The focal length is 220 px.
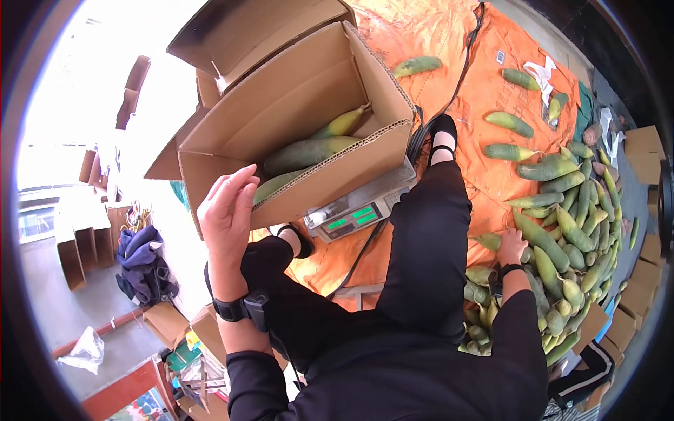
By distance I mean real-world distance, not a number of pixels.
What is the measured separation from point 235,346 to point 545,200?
92.0cm

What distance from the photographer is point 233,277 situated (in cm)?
23.9

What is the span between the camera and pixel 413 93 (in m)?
0.628

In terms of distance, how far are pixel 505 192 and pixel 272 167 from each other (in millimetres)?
737

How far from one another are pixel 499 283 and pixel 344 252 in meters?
0.479

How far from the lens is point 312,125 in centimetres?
47.4

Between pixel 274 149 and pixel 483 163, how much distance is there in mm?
632

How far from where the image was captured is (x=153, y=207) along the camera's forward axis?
3.403 feet

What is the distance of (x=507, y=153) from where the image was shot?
552 millimetres

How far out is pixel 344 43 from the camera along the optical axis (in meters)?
0.259

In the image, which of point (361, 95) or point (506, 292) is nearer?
point (506, 292)

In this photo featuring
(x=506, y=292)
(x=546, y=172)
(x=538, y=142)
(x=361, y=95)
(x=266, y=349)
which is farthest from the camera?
(x=538, y=142)

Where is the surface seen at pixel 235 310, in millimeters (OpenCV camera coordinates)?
(-156, 140, 249)

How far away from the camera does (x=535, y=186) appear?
0.572 meters

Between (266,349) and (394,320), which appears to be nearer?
(266,349)

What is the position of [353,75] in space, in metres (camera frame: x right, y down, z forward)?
(0.013, -0.266, 0.368)

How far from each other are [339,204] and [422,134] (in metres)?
0.343

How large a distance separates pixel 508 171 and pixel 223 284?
2.766ft

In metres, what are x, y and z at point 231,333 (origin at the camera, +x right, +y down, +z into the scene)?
(-0.171, 0.181, 0.248)

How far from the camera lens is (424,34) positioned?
23.30 inches

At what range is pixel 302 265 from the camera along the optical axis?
2.465ft

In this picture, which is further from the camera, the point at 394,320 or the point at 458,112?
the point at 458,112

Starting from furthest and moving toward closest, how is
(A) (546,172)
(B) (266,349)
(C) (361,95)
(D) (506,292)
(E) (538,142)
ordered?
(E) (538,142), (A) (546,172), (C) (361,95), (D) (506,292), (B) (266,349)
